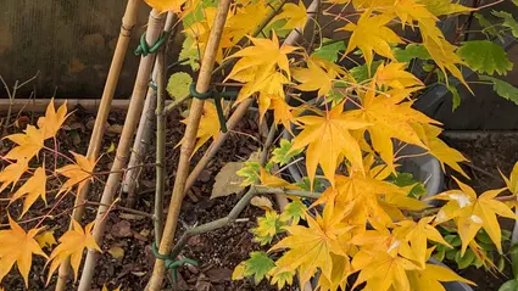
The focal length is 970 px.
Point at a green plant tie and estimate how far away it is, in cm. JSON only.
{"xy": [216, 100], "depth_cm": 107.1}
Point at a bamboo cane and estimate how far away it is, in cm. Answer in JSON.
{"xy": [191, 128], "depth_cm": 103.1}
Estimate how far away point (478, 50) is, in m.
1.495
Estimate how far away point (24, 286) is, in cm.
152.8
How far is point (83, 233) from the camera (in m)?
1.150
